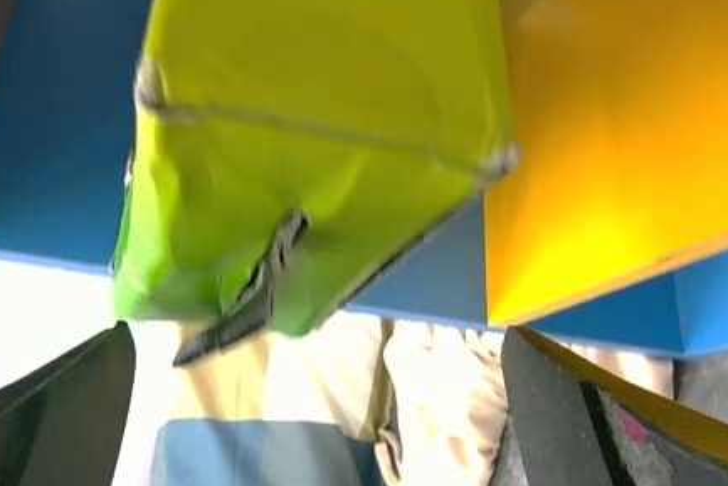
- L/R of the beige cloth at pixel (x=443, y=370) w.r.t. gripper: right
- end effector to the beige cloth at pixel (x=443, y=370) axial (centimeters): 19.6
